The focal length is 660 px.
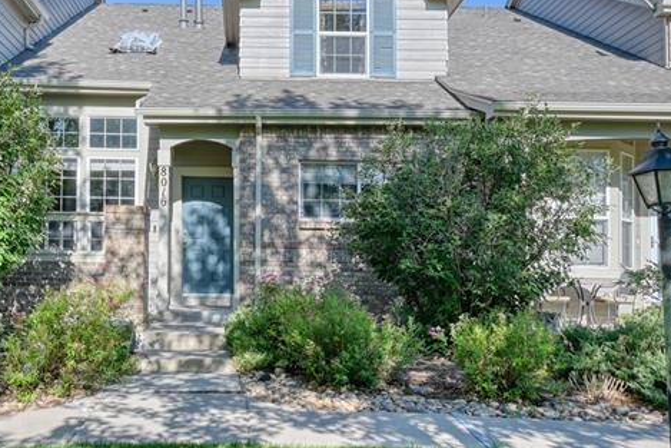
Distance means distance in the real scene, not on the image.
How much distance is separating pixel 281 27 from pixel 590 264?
6.68m

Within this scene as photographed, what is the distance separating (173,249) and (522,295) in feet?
19.3

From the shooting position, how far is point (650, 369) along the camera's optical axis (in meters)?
6.96

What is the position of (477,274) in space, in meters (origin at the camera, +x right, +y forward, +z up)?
(1.69, 8.23, -0.55)

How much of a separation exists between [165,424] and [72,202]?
243 inches

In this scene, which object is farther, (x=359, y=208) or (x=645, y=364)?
(x=359, y=208)

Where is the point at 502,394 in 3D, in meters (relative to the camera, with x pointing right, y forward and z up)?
(1.67, 7.09, -1.68)

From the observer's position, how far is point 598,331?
8209 millimetres

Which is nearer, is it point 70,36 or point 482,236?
point 482,236

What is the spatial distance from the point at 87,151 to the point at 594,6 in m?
11.2

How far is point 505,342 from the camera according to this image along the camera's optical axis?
7.09 metres

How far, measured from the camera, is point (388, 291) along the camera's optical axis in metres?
10.4

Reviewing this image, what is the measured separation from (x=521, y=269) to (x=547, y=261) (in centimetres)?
75

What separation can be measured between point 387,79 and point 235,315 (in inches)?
206

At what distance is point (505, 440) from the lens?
5914mm

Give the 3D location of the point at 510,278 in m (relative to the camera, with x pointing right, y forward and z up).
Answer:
(2.09, 8.26, -0.60)

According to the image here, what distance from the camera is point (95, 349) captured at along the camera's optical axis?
6947 mm

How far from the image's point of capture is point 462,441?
19.1 feet

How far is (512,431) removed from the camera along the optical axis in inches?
243

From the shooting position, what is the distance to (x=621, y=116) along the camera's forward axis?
1048cm

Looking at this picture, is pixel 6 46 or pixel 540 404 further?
pixel 6 46

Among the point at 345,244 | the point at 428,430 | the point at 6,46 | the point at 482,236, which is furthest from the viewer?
the point at 6,46

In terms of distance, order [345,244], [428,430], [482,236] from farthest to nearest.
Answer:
[345,244]
[482,236]
[428,430]
